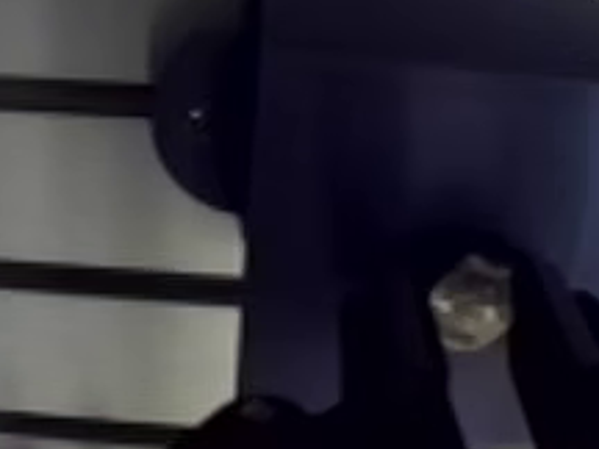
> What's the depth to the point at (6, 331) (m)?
About 0.272 m.
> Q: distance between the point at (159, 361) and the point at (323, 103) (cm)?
Roughly 13.0 cm.
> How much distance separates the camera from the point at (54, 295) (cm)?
That's 26.7 cm.
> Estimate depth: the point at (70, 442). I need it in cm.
I'd say 29.2 cm.
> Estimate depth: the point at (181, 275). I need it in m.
The camera is 0.270 m from the point at (181, 275).
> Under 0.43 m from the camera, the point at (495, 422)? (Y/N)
Y
